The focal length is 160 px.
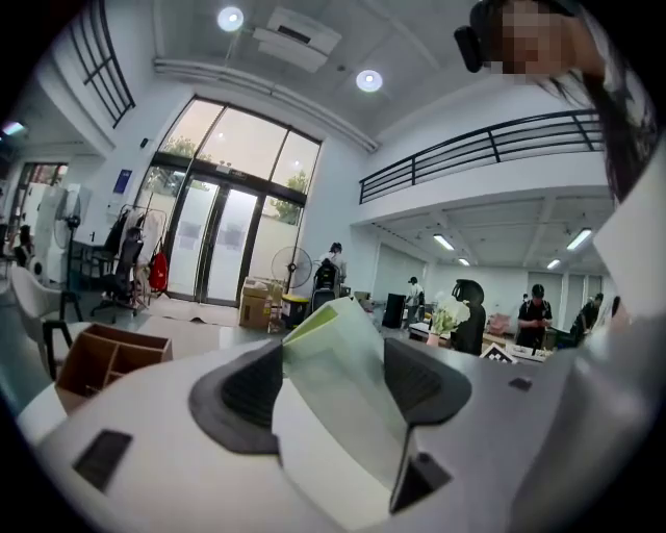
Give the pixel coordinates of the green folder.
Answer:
[338, 344]

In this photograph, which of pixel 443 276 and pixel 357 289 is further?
pixel 443 276

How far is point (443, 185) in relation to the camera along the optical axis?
1.954 m

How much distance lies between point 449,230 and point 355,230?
230.6cm

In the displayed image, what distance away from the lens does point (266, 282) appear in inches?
110.62

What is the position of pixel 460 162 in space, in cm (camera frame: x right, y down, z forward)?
(202.8, -160.7, 183.7)

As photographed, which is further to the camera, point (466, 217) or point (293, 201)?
point (293, 201)

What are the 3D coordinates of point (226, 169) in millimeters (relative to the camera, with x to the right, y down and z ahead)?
(-2127, -1872, 2480)

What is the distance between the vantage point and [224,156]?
2.478m

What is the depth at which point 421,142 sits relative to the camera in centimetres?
254.2

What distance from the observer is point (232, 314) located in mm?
2404

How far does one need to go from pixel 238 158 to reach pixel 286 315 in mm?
3321

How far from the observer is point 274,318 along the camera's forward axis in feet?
7.832

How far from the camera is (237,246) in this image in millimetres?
2800

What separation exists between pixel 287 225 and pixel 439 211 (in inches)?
122.56

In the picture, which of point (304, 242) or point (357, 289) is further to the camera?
point (357, 289)

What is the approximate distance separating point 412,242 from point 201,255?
563.2 centimetres

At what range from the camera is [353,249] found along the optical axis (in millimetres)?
3923
